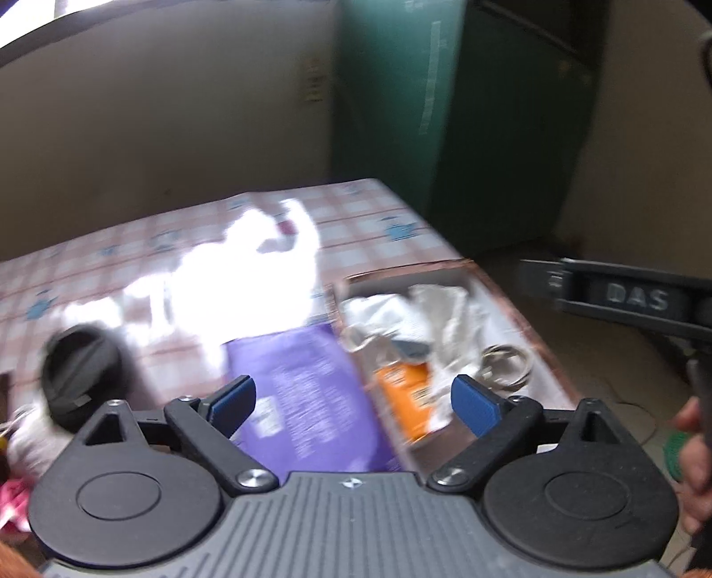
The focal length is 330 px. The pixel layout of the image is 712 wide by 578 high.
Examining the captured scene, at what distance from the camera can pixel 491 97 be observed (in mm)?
625

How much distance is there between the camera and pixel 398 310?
0.978 feet

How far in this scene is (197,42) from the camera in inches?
26.21

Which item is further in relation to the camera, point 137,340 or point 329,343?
point 137,340

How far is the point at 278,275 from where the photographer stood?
406 mm

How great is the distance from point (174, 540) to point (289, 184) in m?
1.253

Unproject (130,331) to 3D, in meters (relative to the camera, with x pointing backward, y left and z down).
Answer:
(-0.317, 0.258, 0.031)

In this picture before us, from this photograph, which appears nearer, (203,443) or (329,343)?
(203,443)

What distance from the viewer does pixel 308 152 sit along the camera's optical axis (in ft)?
3.658

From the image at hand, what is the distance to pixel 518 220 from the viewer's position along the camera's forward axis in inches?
39.74

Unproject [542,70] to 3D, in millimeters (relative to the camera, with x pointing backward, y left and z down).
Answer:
(-615, -504, -628)

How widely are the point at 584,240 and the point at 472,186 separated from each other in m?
0.696

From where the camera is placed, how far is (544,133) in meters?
0.779

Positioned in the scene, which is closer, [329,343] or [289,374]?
[289,374]

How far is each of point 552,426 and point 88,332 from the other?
0.253 m

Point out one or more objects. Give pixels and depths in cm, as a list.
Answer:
- box (552, 369): 29.5 cm
- white cloth (449, 311): 26.9 cm

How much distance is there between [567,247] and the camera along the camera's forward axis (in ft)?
3.882

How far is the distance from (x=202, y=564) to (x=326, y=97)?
3.877 feet
